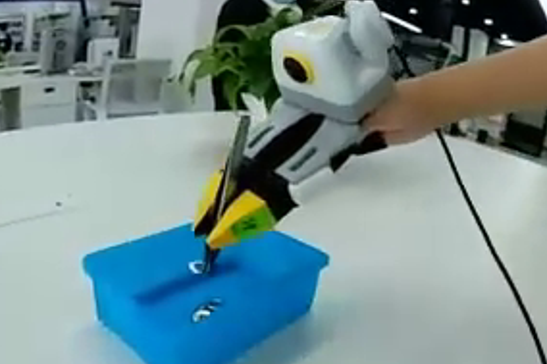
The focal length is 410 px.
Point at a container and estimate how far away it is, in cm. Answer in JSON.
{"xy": [178, 343], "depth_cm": 22.7}
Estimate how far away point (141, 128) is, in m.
1.008
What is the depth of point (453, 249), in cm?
52.0
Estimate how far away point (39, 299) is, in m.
0.306
